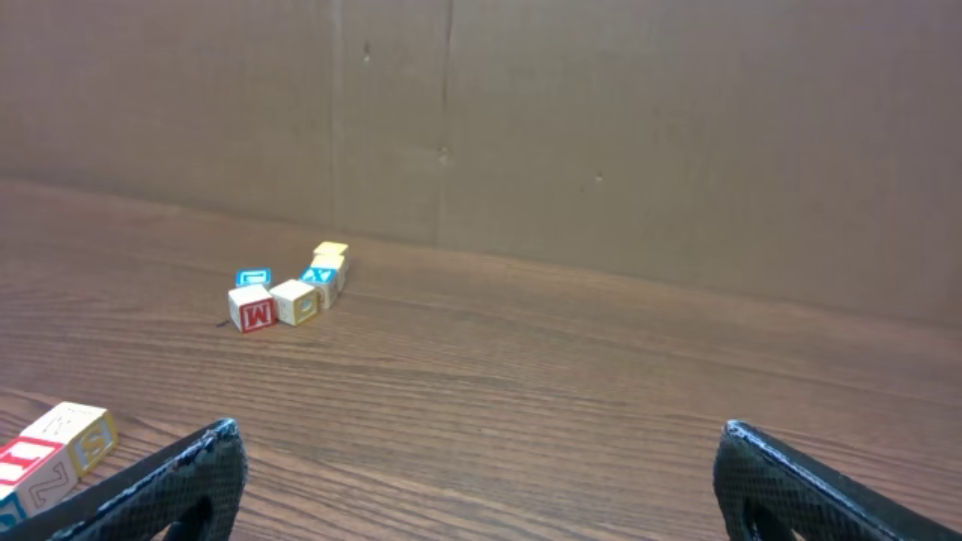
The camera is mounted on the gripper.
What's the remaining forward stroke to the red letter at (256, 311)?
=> 30.8cm along the approach axis.
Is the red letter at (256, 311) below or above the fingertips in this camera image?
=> The red letter at (256, 311) appears above the fingertips in the camera image.
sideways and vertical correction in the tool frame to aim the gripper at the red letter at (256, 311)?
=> Go 20.0cm left and 14.6cm down.
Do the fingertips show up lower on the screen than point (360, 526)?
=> No.
